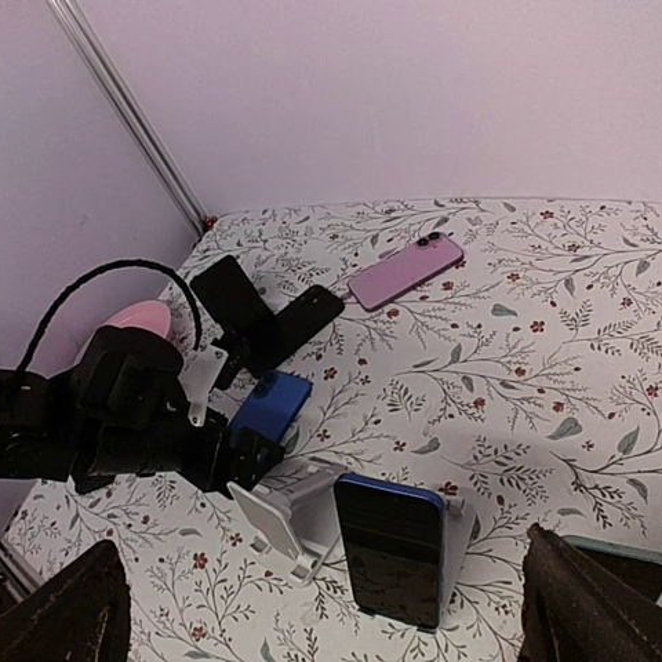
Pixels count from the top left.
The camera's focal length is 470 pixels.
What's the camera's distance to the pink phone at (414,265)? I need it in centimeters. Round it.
approx. 58 cm

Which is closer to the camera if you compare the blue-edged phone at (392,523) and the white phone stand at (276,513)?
the blue-edged phone

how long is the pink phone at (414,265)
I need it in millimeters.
approx. 144 mm

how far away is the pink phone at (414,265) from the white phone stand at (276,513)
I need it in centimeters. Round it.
approx. 37 cm

